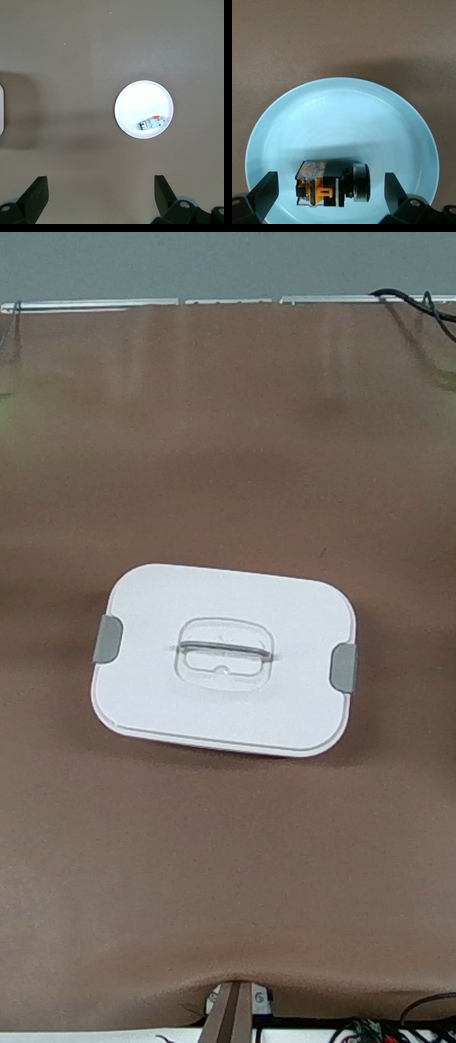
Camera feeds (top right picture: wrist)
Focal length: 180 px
Prompt: I want to know how far the blue plate at (341, 98) is from the camera.
[A] 17.2 centimeters
[B] 35.0 centimeters
Response: A

Prompt: Give me the depth of point (448, 126).
[A] 77.9 centimeters
[B] 37.7 centimeters
[C] 161.1 centimeters
[D] 18.2 centimeters
Response: D

Prompt: Where along the depth axis is point (252, 16), counting from the camera?
[A] 35.4 centimeters
[B] 16.7 centimeters
[C] 74.9 centimeters
Response: B

Prompt: From where this photo was taken, how far away is point (362, 96)?
[A] 17.0 centimeters
[B] 28.7 centimeters
Response: A

Prompt: Tell me how far it is between point (307, 47) and the blue plate at (341, 98).
[A] 1.1 centimeters
[B] 1.9 centimeters
[C] 3.3 centimeters
[D] 5.8 centimeters
Response: D

